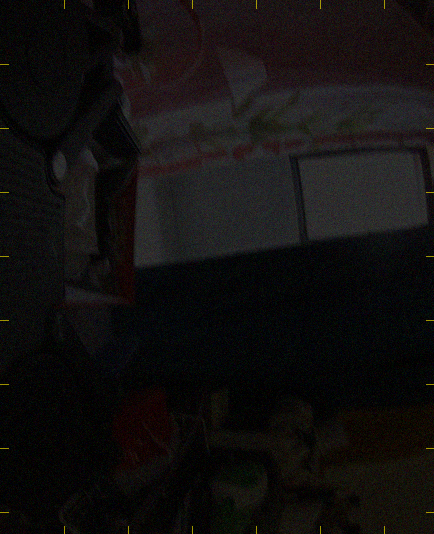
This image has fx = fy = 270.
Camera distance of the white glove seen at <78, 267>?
It's 40.9 centimetres away.
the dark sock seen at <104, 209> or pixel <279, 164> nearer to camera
The dark sock seen at <104, 209>, I think.
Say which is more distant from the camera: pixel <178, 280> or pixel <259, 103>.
Pixel <259, 103>.
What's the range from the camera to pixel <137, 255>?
168.4 centimetres.
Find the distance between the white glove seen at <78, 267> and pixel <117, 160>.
Somewhere around 22.8 centimetres.
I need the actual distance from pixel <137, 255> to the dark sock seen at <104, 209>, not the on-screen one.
I get 128.9 centimetres.
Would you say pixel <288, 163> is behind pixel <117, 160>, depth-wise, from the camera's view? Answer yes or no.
Yes
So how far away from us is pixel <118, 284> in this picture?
51.6 centimetres from the camera.
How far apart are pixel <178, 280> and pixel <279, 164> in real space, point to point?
About 173.9 centimetres apart.
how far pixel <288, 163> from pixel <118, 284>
roughly 188.7 centimetres
